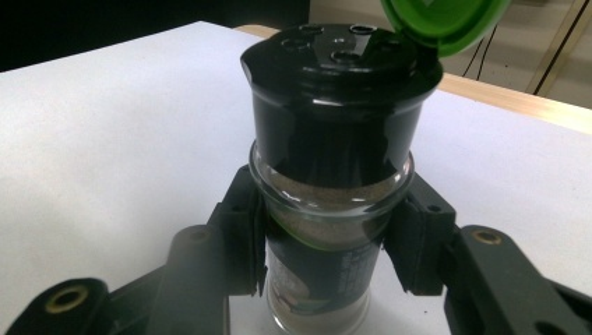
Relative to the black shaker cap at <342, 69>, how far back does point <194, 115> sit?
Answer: 0.200 m
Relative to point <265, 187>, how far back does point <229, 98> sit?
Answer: 0.205 m
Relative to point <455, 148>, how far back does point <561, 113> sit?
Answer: 0.082 m
